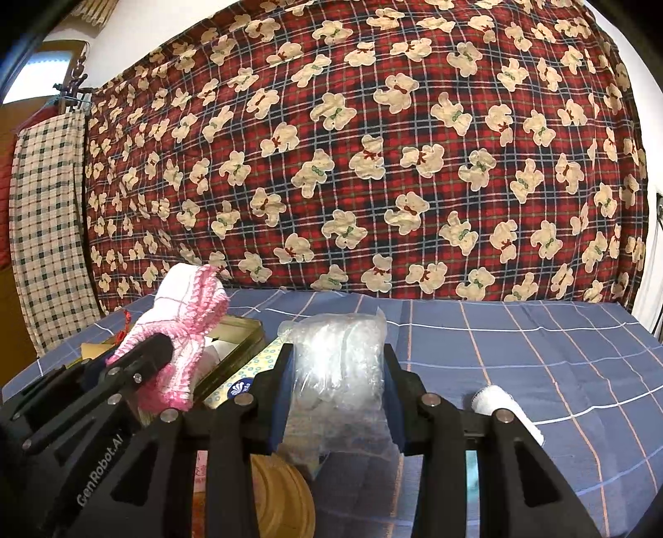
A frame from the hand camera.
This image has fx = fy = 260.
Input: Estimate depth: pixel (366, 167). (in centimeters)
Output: It's roughly 37.5 centimeters from the lens.
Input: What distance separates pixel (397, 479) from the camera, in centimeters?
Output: Its depth is about 13.8 centimeters.
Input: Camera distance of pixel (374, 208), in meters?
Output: Roughly 0.401 meters from the viewpoint.
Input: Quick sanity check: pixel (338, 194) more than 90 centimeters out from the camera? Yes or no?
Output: no
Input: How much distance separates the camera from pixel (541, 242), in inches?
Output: It's roughly 13.7 inches from the lens.
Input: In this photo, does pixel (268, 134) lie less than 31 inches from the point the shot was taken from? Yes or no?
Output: yes
